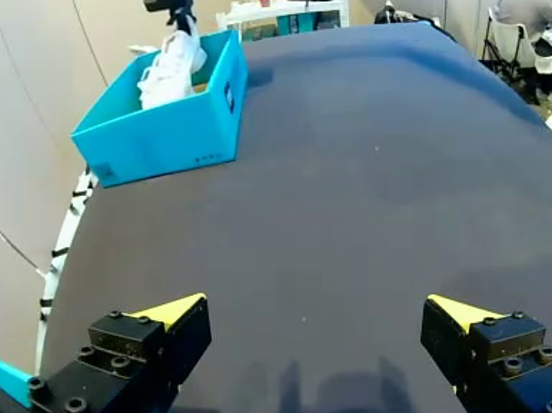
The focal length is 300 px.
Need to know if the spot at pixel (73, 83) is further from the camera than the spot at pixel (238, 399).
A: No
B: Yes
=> B
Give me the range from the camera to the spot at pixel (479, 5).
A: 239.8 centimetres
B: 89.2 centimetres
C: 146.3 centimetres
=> C
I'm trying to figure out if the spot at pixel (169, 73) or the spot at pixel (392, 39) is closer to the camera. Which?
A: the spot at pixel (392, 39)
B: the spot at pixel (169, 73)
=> B
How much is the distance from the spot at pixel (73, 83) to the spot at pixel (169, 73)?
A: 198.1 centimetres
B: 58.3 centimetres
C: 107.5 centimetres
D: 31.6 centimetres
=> A
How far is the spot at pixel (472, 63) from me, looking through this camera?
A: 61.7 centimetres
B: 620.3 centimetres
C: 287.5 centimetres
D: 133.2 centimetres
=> A
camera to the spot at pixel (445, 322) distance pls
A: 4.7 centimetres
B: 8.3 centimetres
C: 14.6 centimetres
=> B
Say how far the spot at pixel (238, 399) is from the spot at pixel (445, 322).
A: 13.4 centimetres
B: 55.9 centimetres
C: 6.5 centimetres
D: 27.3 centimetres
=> D
